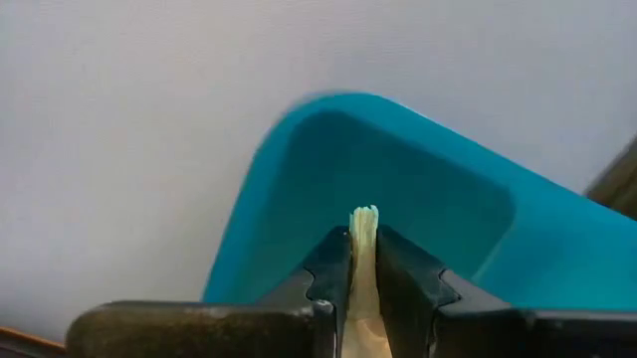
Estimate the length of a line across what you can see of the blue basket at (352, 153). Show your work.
Real span ≈ 16.5 cm
Edge pixels: (239, 197), (594, 203)
Span in pixels = sqrt((594 - 239)^2 + (203 - 197)^2) = 355 px
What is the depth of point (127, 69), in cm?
11.6
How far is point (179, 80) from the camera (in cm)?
11.9
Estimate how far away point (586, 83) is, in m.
0.130
